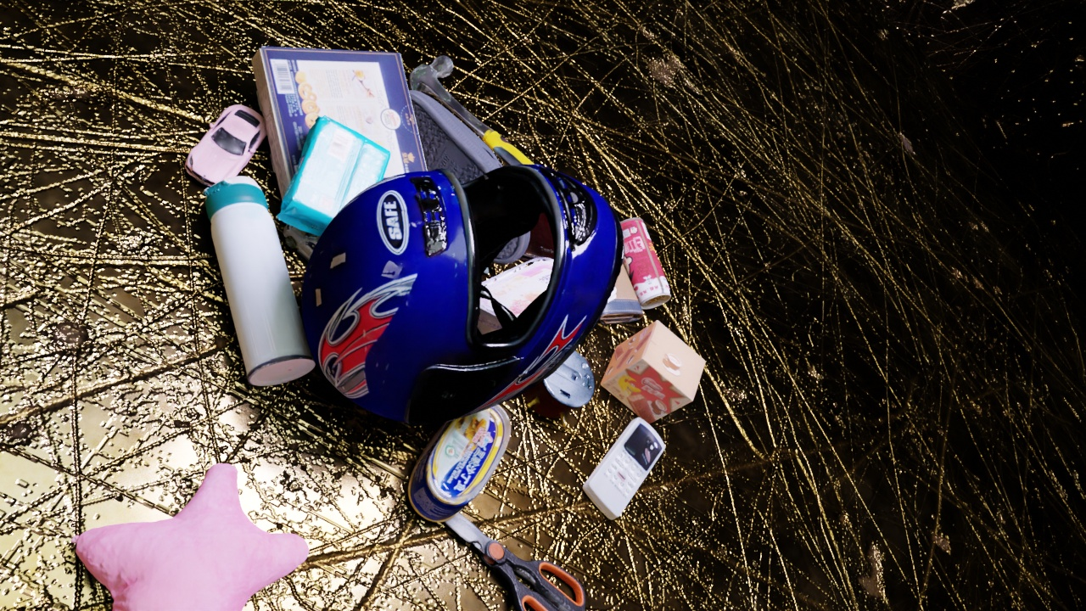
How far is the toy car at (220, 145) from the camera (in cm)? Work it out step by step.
Edges: (255, 110), (199, 181)
Real size across the line of sight ≈ 10.4 cm
Size in pixels = √((255 - 199)² + (181 - 110)²) = 90 px
Focal length ≈ 780 px
Distance = focal length · real size / size in pixels = 780 · 10.4 / 90 = 90.1 cm
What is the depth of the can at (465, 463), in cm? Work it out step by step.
Edges: (498, 405), (423, 517)
Real size across the line of sight ≈ 14.8 cm
Size in pixels = √((498 - 423)² + (517 - 405)²) = 135 px
Distance = focal length · real size / size in pixels = 780 · 14.8 / 135 = 85.5 cm
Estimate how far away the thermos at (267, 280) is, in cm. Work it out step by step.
Edges: (226, 180), (284, 383)
Real size across the line of sight ≈ 22.1 cm
Size in pixels = √((284 - 226)² + (383 - 180)²) = 211 px
Distance = focal length · real size / size in pixels = 780 · 22.1 / 211 = 81.7 cm
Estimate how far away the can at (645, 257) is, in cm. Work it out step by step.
Edges: (625, 219), (658, 306)
Real size across the line of sight ≈ 14.2 cm
Size in pixels = √((658 - 625)² + (306 - 219)²) = 93 px
Distance = focal length · real size / size in pixels = 780 · 14.2 / 93 = 119.1 cm
